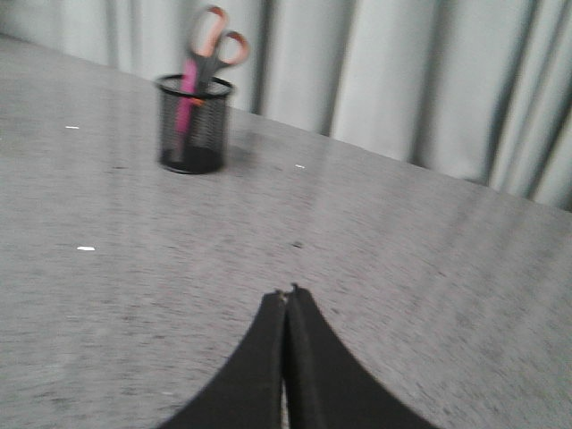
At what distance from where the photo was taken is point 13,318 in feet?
0.939

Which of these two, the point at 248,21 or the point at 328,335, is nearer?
the point at 328,335

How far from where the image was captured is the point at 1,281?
315 millimetres

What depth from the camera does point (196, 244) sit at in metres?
0.384

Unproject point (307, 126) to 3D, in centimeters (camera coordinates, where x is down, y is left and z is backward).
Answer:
(-12.7, -3.0, -70.4)

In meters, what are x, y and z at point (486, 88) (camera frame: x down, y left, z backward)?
(-0.152, -0.258, -0.578)

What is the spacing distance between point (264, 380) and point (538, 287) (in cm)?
39.5

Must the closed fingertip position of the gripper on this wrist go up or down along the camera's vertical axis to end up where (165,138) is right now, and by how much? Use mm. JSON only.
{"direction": "up", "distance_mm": 108}

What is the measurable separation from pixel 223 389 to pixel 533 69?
60.3 centimetres

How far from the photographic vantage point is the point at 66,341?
274 millimetres

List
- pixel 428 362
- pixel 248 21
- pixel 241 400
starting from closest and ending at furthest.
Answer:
pixel 241 400
pixel 428 362
pixel 248 21

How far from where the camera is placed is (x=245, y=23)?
2.283 feet

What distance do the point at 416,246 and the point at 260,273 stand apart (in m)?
0.166

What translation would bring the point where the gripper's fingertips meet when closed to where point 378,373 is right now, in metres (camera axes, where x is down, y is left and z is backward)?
(0.076, -0.057, -0.167)

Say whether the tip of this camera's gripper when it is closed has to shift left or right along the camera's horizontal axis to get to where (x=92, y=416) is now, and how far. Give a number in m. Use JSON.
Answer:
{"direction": "left", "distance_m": 0.105}

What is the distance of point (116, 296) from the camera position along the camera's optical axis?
1.034 ft

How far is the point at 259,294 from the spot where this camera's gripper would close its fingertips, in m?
0.223

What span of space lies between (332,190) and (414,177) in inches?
5.23

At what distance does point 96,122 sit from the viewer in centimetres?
61.1

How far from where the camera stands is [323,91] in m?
0.679

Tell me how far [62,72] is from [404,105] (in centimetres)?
61.4

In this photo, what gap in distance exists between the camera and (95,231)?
0.383 m

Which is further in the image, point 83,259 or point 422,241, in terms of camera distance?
point 422,241

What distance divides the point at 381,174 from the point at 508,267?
0.672ft

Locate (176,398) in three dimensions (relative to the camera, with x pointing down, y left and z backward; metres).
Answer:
(0.109, 0.064, -0.249)

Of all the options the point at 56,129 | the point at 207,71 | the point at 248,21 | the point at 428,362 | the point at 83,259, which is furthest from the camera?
the point at 248,21
